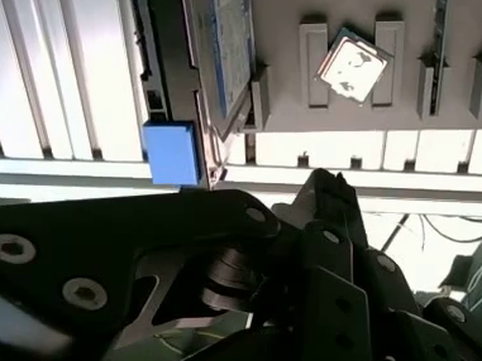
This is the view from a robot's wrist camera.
The processor chip lies at roughly 32.1 cm from the camera.
To fit around the processor chip, the fingers should spread 3.6 cm.
